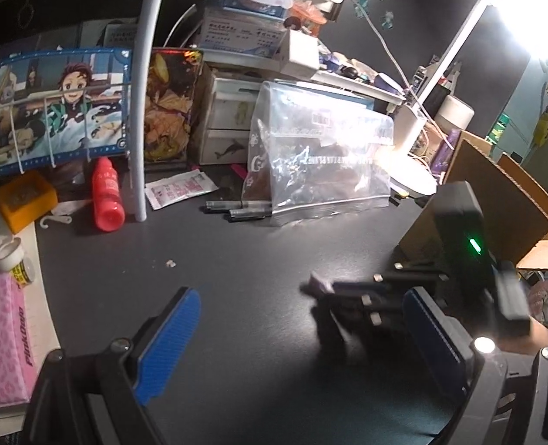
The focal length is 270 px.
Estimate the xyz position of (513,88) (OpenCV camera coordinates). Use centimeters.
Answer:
(60.0, -34.3, 40.3)

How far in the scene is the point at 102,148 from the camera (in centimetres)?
20.0

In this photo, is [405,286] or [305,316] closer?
[405,286]

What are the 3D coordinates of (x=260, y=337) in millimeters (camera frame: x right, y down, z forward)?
(-13, 97, 211)

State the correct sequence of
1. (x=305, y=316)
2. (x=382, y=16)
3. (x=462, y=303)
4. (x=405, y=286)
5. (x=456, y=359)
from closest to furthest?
(x=456, y=359) < (x=462, y=303) < (x=405, y=286) < (x=305, y=316) < (x=382, y=16)

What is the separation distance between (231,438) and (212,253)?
0.171 meters

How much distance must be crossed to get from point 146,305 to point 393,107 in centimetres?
45.4

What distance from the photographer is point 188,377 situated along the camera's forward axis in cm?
17.0

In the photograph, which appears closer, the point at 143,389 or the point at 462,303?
the point at 143,389

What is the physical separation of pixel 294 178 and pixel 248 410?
24.5 cm

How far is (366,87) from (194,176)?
280 mm

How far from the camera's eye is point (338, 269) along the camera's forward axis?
28.7 centimetres

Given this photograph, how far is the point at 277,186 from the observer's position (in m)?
0.296

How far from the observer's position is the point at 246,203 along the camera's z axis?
0.313 m

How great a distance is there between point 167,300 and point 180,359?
53 millimetres

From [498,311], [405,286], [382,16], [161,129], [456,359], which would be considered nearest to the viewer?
[456,359]

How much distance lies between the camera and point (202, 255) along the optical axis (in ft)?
0.835

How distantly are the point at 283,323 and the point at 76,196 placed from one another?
0.272m

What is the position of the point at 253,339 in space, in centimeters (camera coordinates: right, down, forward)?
(-1.9, 9.7, 20.8)

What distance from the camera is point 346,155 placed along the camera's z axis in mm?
344

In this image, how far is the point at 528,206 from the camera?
15.3 centimetres

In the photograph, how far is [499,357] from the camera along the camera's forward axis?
2.15 inches

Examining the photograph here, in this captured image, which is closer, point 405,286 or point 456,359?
point 456,359
